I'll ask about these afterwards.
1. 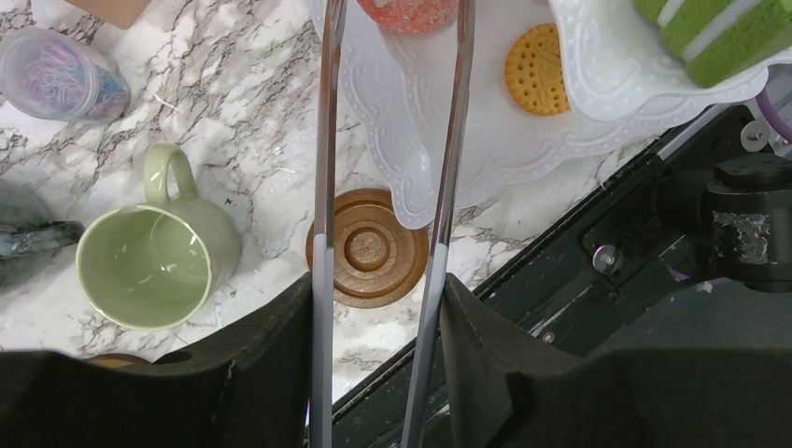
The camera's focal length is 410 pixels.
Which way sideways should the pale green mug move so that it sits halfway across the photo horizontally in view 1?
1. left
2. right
2
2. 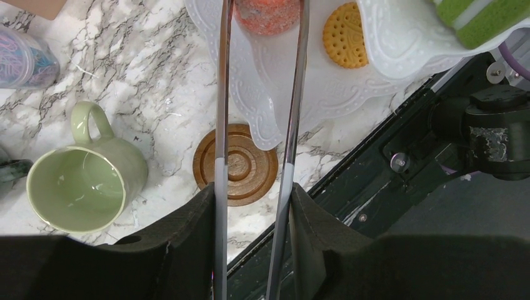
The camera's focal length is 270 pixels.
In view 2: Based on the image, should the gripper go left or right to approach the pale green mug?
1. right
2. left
2
